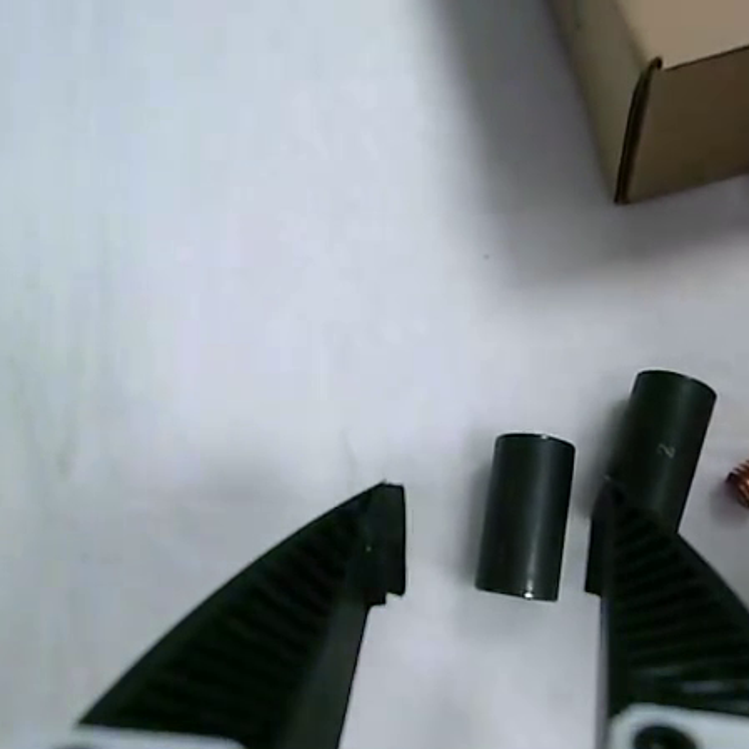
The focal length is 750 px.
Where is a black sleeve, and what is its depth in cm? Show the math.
Location: (524, 516)
Edges: (515, 596), (537, 434)
Apparent span = sqrt((537 - 515)**2 + (596 - 434)**2) = 163 px
True span ~ 3.3 cm
Depth = focal length * true span / apparent span = 750 * 3.3 / 163 = 15.2 cm
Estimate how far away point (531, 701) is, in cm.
16.1
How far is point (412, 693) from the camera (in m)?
0.164
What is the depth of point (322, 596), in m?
0.105
